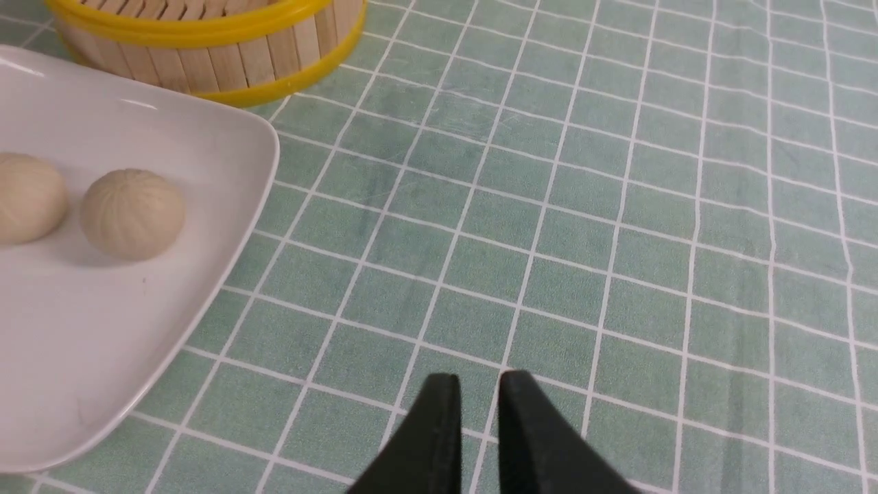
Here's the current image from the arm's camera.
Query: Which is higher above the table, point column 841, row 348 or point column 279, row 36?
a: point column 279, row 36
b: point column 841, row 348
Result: a: point column 279, row 36
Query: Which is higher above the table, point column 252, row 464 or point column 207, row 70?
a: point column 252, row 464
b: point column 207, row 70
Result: b: point column 207, row 70
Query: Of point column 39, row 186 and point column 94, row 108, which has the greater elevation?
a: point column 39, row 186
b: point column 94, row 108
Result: a: point column 39, row 186
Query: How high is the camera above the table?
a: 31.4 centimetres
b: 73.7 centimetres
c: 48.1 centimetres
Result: a: 31.4 centimetres
